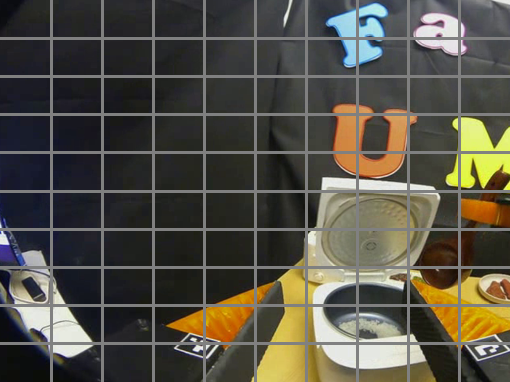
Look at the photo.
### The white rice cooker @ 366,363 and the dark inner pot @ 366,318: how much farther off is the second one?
about 23.6 cm

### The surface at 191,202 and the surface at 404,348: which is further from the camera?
the surface at 191,202

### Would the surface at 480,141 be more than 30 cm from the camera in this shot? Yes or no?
yes

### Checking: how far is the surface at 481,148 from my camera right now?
about 63.1 cm

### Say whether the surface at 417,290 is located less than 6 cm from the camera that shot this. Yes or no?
no

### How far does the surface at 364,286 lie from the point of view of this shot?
about 47.0 cm

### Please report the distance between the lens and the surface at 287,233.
about 103.6 cm

